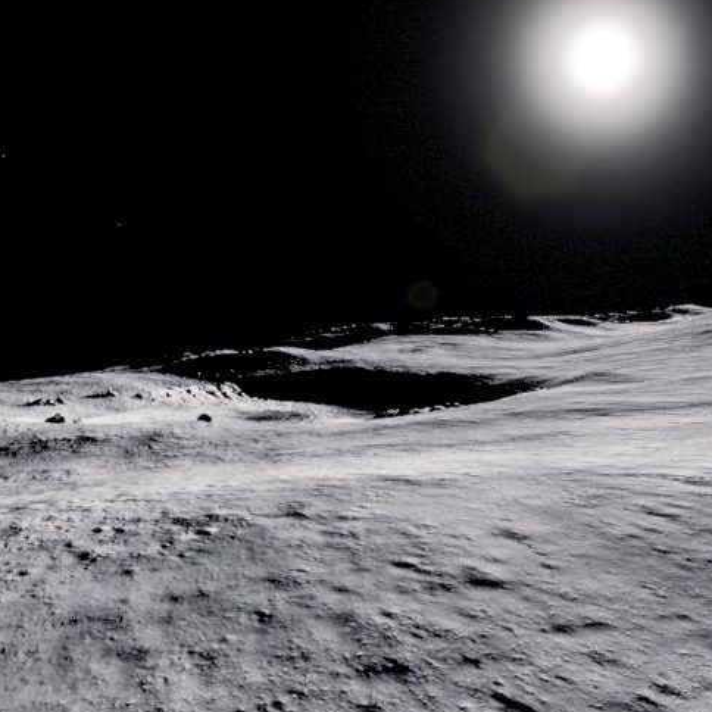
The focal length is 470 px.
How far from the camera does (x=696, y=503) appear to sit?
14.9 m

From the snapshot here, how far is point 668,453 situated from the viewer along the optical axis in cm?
2370

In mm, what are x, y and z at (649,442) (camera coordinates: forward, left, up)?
(29604, -18978, -5715)

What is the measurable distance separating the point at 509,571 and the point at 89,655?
9.60 m

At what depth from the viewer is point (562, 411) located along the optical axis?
179 ft

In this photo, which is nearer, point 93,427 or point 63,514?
point 63,514

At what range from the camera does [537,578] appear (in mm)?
11149

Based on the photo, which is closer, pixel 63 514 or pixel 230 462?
pixel 63 514

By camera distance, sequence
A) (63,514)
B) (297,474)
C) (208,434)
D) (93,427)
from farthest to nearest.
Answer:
(93,427) > (208,434) > (297,474) > (63,514)

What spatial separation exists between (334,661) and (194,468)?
36.9 meters

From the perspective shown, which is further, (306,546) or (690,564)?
(306,546)

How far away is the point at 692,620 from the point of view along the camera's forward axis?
8.96 m

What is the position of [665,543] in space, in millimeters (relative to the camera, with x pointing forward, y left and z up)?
(12241, -8306, -5088)

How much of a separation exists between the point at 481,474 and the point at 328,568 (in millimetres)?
12080

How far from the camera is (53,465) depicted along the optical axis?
52.5 metres

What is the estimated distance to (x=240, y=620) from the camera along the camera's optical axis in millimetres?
10707

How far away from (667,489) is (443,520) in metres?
8.50

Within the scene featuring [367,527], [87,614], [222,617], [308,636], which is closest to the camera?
[308,636]

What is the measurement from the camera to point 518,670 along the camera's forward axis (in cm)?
815

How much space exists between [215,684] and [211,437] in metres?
57.1

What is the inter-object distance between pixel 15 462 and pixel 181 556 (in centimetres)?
5336

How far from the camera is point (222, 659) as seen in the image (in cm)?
937

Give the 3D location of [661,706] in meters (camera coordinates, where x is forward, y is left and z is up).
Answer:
(7.01, -4.70, -5.43)
